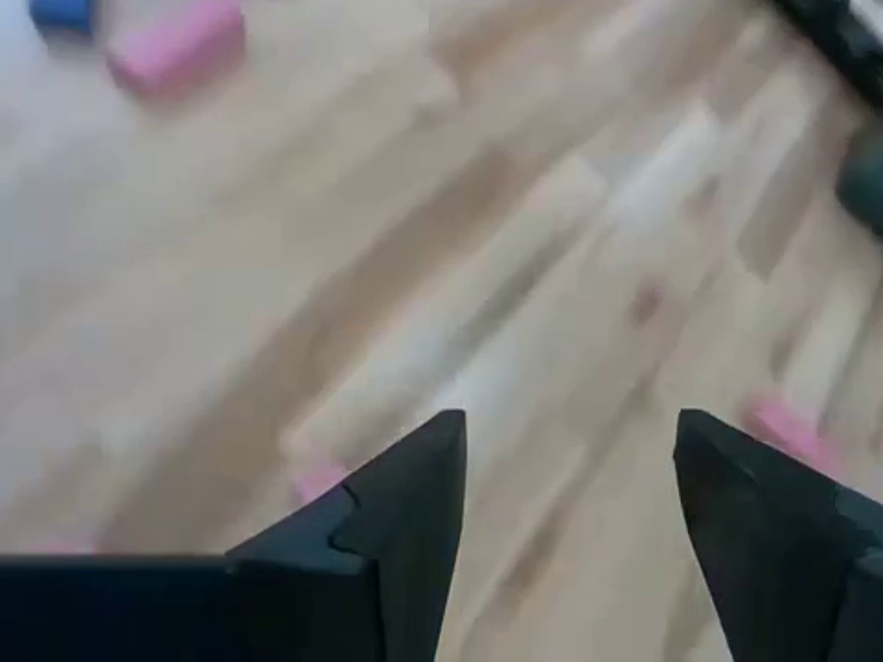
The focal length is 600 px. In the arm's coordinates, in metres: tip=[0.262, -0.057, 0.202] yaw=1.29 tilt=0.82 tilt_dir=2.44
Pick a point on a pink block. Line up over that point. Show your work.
Pink block: at (782, 425)
Spot straight below the gripper: (368, 525)
Offset right in the image ~ 0.273 m
Offset up in the image ~ 0.074 m
Image right, in the arm's axes = (cos(yaw), sin(yaw)) = (cos(1.29), sin(1.29)) = (0.277, 0.961)
Image up, in the arm's axes = (-sin(yaw), cos(yaw)) = (-0.961, 0.277)
Move = offset right * image right + offset up * image up = 0.273 * (0.277, 0.961) + 0.074 * (-0.961, 0.277) = (0.005, 0.283) m
Target = tip + move = (0.262, -0.057) + (0.005, 0.283) = (0.267, 0.226) m
Distance to move = sqrt(0.005**2 + 0.283**2) = 0.283 m
Lined up before the move (within 0.02 m)? 0.283 >= 0.02, so no
